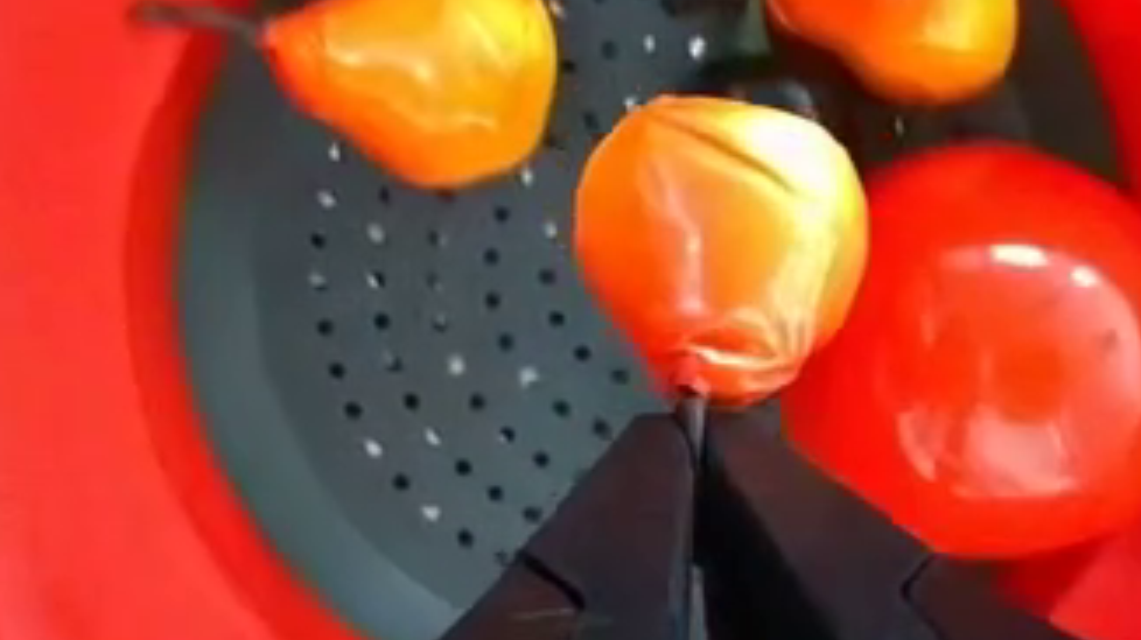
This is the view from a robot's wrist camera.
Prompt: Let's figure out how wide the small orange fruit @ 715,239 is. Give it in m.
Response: roughly 0.028 m

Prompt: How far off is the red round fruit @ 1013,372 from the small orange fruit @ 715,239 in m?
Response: roughly 0.052 m

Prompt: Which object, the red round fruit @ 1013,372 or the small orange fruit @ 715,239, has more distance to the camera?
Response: the red round fruit

